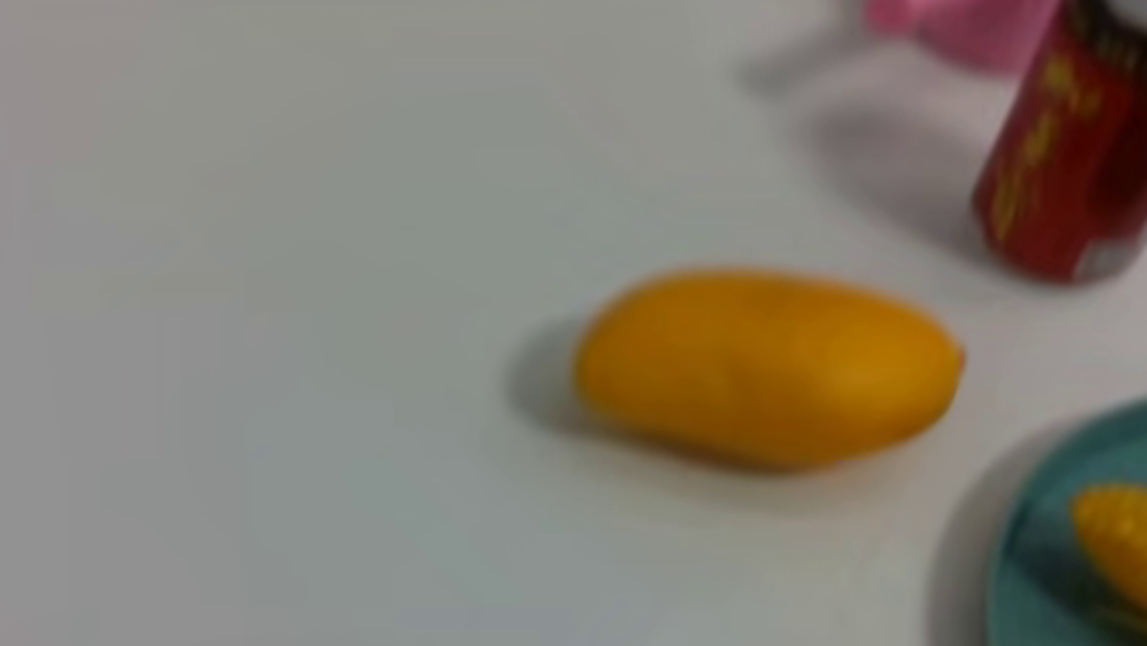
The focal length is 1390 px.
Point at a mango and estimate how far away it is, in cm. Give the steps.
Location: (771, 366)
Endpoints: (578, 343), (951, 397)
Size in pixels = √((951 - 578)² + (397 - 343)²) = 377 px
True size ≈ 12.1 cm
Depth = focal length × true size / size in pixels = 1390 × 12.1 / 377 = 44.6 cm
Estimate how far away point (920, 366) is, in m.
0.44
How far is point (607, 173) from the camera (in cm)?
57.2
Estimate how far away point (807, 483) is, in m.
0.47
